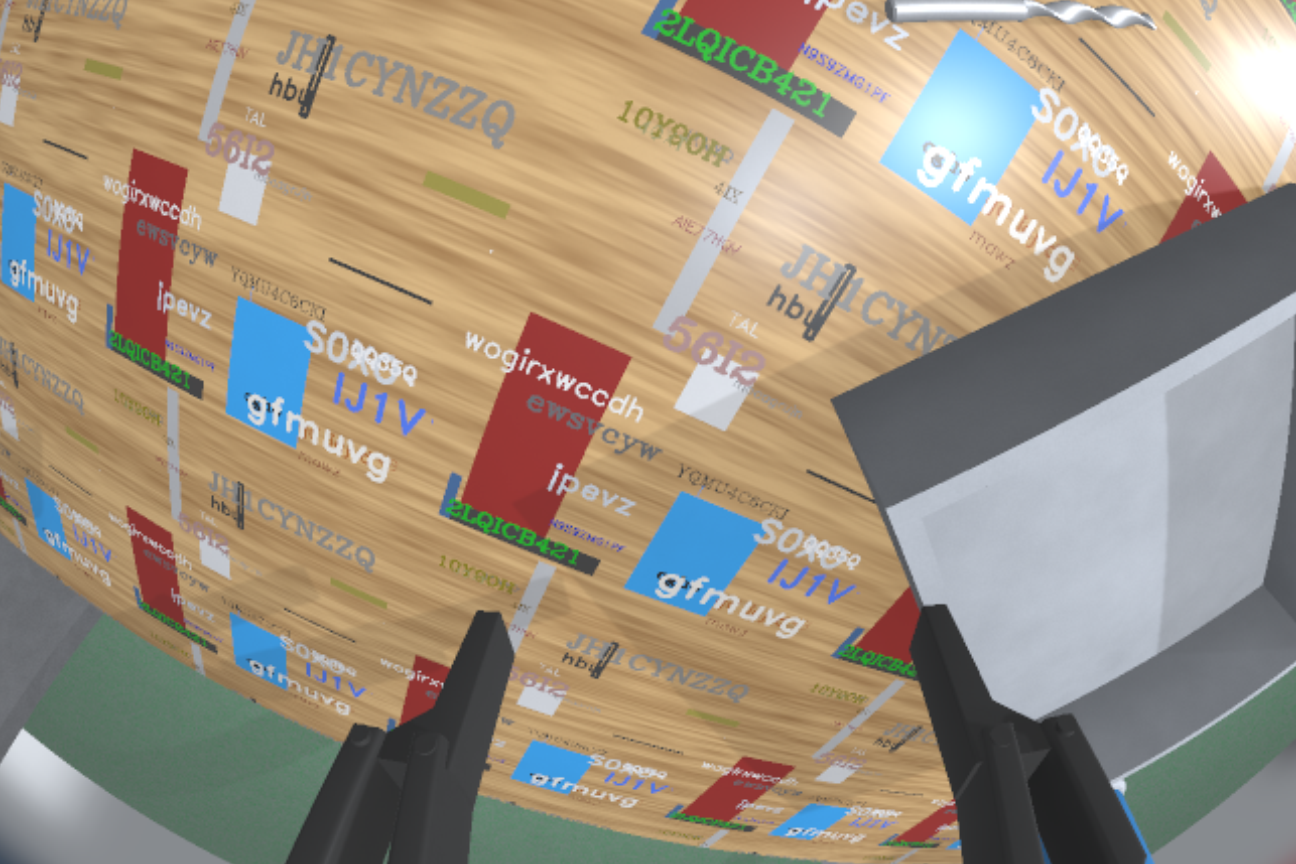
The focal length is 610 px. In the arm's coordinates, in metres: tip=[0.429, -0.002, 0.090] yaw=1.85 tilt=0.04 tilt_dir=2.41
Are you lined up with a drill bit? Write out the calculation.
Drill bit: pixel (1006, 11)
Where the gripper would land: (703, 501)
Error right in the image: about 0.077 m
Error up in the image: about 0.143 m
Image right, in the arm's axes = (cos(yaw), sin(yaw)) = (cos(1.85), sin(1.85)) = (-0.276, 0.961)
Image up, in the arm's axes = (-sin(yaw), cos(yaw)) = (-0.961, -0.276)
Move = error right * image right + error up * image up = 0.077 * (-0.276, 0.961) + 0.143 * (-0.961, -0.276) = (-0.159, 0.035) m
New position = tip + move = (0.429, -0.002) + (-0.159, 0.035) = (0.270, 0.033) m
Distance to move = sqrt((-0.159)^2 + 0.035^2) = 0.163 m
Lined up (within 0.02 m)? 0.163 >= 0.02, so no
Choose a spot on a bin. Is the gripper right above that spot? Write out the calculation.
Bin: pixel (1168, 498)
Where the gripper would land: (703, 501)
Error right in the image: about 0.183 m
Error up in the image: about -0.009 m
Image right, in the arm's axes = (cos(yaw), sin(yaw)) = (cos(1.85), sin(1.85)) = (-0.276, 0.961)
Image up, in the arm's axes = (-sin(yaw), cos(yaw)) = (-0.961, -0.276)
Move = error right * image right + error up * image up = 0.183 * (-0.276, 0.961) + (-0.009) * (-0.961, -0.276) = (-0.042, 0.178) m
New position = tip + move = (0.429, -0.002) + (-0.042, 0.178) = (0.387, 0.176) m
Distance to move = sqrt((-0.042)^2 + 0.178^2) = 0.183 m
Lined up (within 0.02 m)? 0.183 >= 0.02, so no
